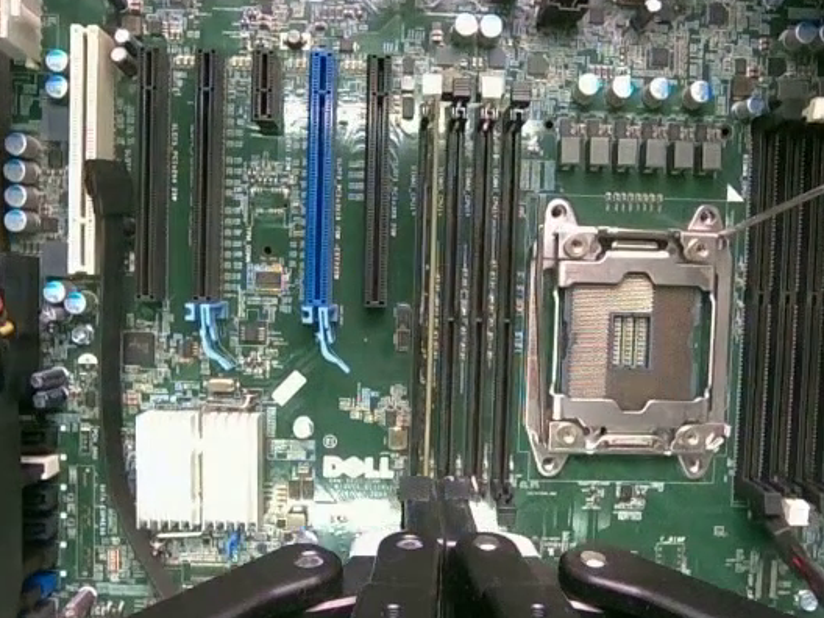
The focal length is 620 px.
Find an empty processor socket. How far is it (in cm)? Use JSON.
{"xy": [625, 340], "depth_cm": 23.0}
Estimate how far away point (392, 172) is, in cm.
22.8
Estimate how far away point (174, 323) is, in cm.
22.9
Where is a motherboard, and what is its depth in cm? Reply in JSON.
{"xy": [295, 397], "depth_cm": 23.0}
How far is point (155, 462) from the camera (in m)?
0.223
